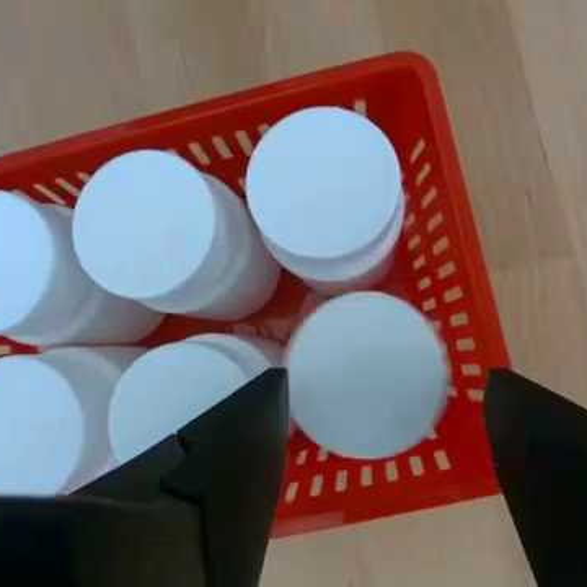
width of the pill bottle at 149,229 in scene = 3.2 cm.
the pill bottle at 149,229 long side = 5.7 cm.
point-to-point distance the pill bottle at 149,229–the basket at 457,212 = 7.1 cm.
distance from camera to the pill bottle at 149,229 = 11.9 cm.
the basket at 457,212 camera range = 12.5 cm.
